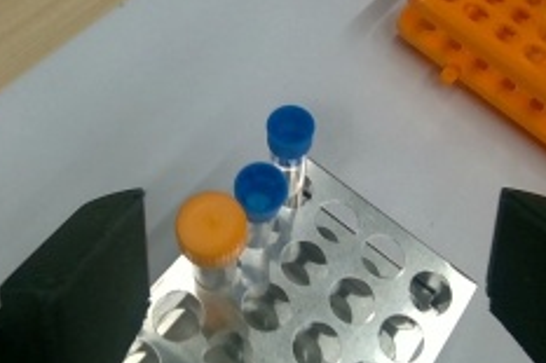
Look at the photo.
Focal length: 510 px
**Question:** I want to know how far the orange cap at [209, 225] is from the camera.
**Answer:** 14.6cm

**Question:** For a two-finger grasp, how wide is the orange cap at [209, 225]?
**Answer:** 2.0cm

